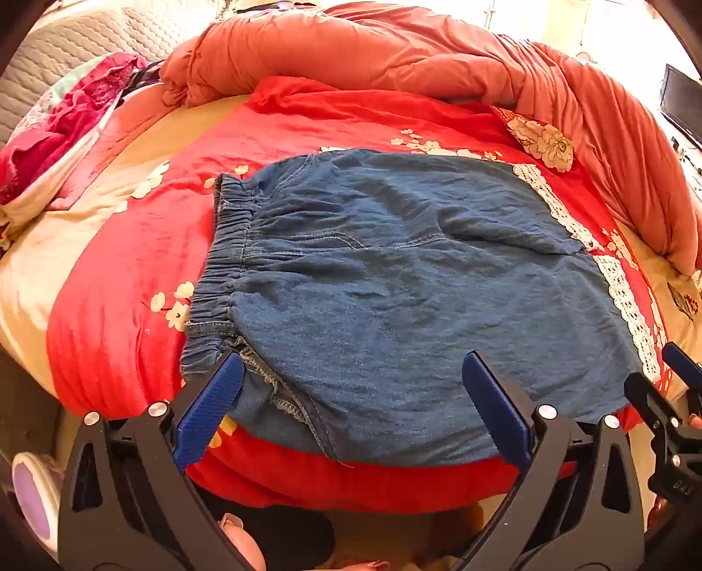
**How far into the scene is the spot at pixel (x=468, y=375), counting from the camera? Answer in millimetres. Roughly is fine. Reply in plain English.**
From the look of it, the spot at pixel (x=468, y=375) is 99 millimeters from the camera.

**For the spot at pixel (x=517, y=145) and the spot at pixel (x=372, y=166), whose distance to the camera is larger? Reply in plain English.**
Of the two, the spot at pixel (x=517, y=145) and the spot at pixel (x=372, y=166), the farther is the spot at pixel (x=517, y=145).

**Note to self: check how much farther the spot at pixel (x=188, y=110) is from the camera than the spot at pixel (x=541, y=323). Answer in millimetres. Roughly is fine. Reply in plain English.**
Compared with the spot at pixel (x=541, y=323), the spot at pixel (x=188, y=110) is farther from the lens by 351 millimeters.

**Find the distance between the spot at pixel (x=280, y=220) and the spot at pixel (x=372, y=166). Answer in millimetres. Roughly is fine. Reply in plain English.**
The 3D distance between the spot at pixel (x=280, y=220) and the spot at pixel (x=372, y=166) comes to 164 millimeters.

